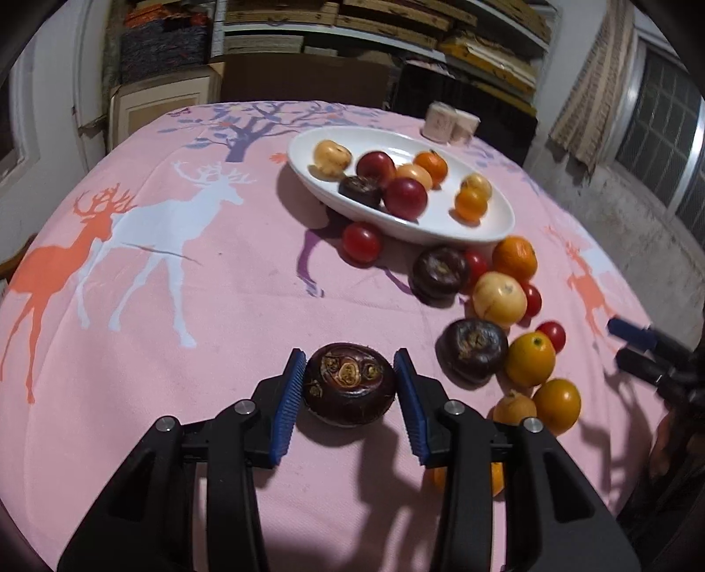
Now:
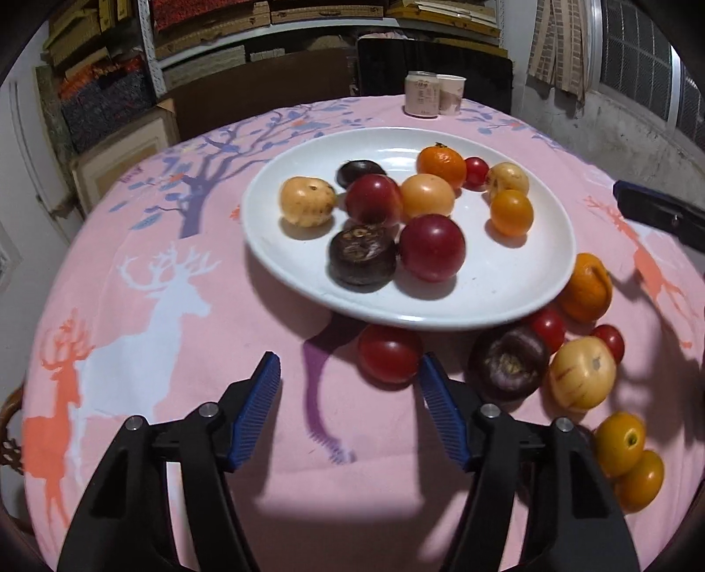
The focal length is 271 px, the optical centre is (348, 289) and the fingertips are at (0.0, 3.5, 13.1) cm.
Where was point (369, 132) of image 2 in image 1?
[386, 134]
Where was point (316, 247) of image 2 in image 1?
[329, 184]
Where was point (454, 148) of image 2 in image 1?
[443, 158]
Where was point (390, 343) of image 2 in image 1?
[364, 232]
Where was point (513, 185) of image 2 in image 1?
[477, 187]
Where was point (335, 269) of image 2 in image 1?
[342, 190]
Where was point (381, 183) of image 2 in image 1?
[383, 157]
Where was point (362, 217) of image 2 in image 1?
[364, 174]
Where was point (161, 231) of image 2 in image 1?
[209, 154]
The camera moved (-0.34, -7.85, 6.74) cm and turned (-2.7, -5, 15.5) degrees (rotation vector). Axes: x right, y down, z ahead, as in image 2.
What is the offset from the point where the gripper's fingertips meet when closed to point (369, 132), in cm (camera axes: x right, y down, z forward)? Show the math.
Match in image 1: (386, 134)
Lens distortion: too large to triangulate
Estimated depth: about 26.3 cm
Right of the camera: about 2.4 cm
Down from the camera: about -17.4 cm
From the fingertips = (right, down, depth) - fingertips = (2.4, -17.4, 26.3) - (0.0, 3.5, 13.1) = (2.4, -20.9, 13.2) cm
Would closing now pinch that exact spot? no
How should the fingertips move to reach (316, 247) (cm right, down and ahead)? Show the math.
Match in image 1: (329, 184)
Lens distortion: too large to triangulate
Estimated depth: about 18.1 cm
Right of the camera = (x - centre x) * depth / focal length = (316 - 348) * 18.1 / 271 = -2.1 cm
Down from the camera = (y - centre y) * depth / focal length = (247 - 289) * 18.1 / 271 = -2.8 cm
From the fingertips = (right, down, depth) - fingertips = (-2.1, -2.8, 18.1) - (0.0, 3.5, 13.1) = (-2.1, -6.3, 5.0) cm
Would closing now pinch that exact spot? no
